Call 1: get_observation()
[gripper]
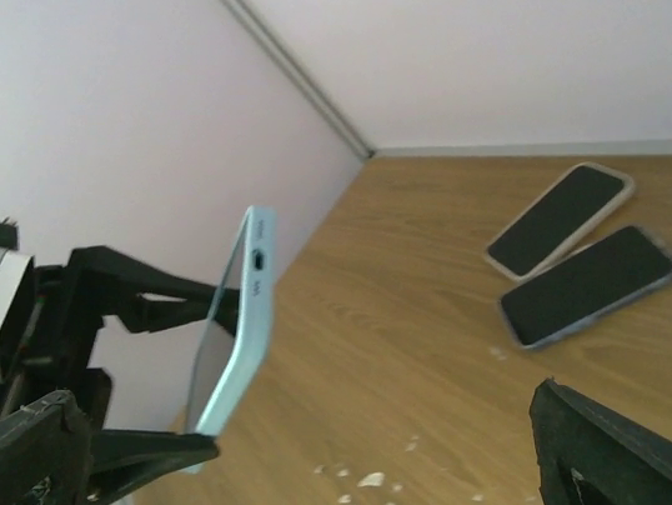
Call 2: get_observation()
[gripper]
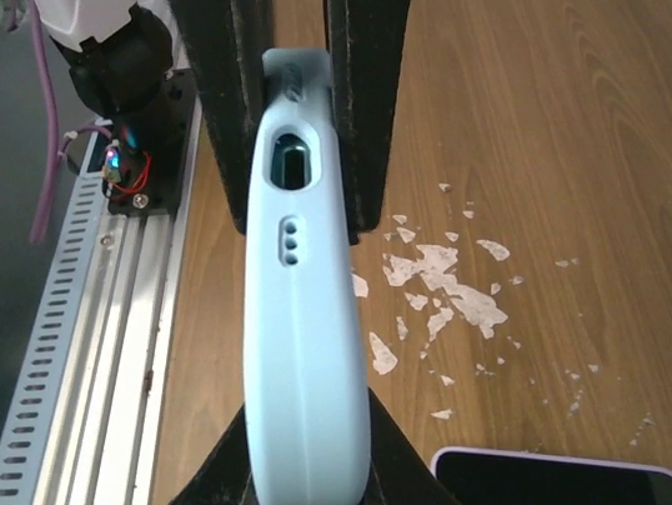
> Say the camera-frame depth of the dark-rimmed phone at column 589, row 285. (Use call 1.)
About 44.3 cm
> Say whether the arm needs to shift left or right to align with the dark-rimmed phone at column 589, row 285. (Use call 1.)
Right
